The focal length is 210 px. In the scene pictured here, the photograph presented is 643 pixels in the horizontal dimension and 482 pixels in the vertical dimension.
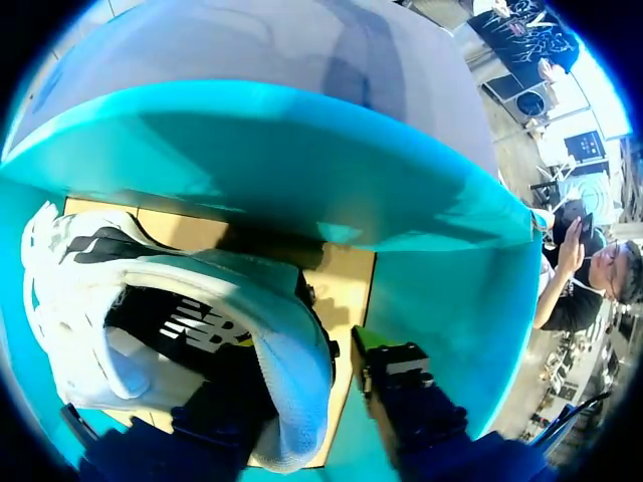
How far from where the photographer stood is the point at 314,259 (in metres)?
0.166

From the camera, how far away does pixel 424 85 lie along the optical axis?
21.4 cm

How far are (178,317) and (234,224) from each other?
0.079 m

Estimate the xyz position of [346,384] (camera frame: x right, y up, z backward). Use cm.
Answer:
(2.5, -13.1, -17.0)

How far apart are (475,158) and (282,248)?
0.969 ft

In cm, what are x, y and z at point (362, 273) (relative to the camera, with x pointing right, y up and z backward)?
(3.5, -2.3, -17.5)

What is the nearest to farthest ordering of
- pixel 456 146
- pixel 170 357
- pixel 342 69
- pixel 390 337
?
pixel 170 357 → pixel 390 337 → pixel 342 69 → pixel 456 146

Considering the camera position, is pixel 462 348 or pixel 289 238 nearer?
pixel 462 348

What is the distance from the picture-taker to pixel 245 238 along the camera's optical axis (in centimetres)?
15.5

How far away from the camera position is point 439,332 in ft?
0.298

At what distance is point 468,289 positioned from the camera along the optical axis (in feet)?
0.258

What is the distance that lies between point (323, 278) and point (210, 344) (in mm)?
98

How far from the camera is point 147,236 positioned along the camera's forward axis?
13.5 centimetres

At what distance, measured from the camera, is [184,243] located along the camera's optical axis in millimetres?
143

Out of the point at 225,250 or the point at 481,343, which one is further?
the point at 225,250

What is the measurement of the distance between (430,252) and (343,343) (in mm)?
109

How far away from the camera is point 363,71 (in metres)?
0.191

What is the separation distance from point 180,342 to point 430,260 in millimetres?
158

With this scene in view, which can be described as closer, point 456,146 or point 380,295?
point 380,295

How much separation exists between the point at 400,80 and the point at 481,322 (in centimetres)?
29.0

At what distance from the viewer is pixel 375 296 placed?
166mm

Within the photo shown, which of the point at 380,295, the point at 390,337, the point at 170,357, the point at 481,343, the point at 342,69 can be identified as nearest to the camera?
the point at 481,343

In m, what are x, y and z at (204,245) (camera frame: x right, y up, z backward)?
(-0.089, 0.000, -0.147)
